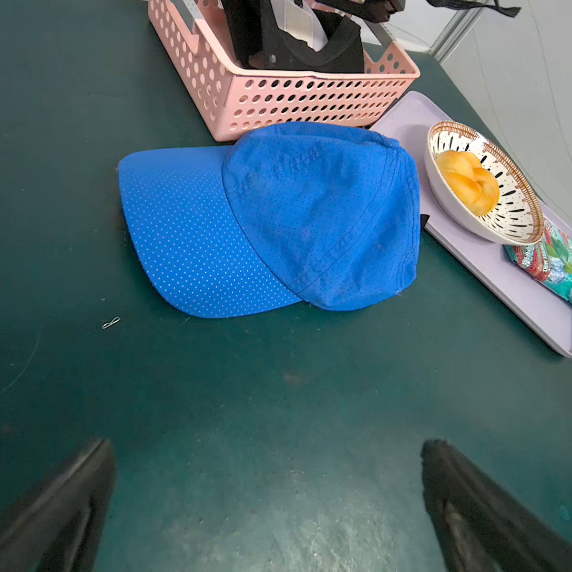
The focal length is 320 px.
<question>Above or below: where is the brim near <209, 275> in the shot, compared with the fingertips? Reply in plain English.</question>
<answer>The brim near <209, 275> appears above the fingertips in the shot.</answer>
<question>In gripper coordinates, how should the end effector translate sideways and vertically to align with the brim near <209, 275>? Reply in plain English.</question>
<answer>Aligning the claw with the brim near <209, 275> in the end effector's frame takes 1.7 inches left and 0.8 inches down.</answer>
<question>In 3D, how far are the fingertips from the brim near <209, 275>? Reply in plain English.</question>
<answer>The distance separating the brim near <209, 275> from the fingertips is 6.3 inches.</answer>
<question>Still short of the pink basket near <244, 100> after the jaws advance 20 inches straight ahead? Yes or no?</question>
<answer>No.</answer>
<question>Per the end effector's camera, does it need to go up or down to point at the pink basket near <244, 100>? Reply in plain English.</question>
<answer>Judging by the wrist camera, the tool tip reaches alignment with the pink basket near <244, 100> by moving up.</answer>
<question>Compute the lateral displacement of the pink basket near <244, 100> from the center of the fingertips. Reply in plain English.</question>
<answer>To be in line with the pink basket near <244, 100>, the fingertips should slide 0.8 inches left.</answer>
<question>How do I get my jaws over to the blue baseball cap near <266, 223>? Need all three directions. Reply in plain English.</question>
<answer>Relative to the gripper's fingertips, the blue baseball cap near <266, 223> is positioned 0.0 inches right, 0.4 inches up and 7.1 inches forward.</answer>
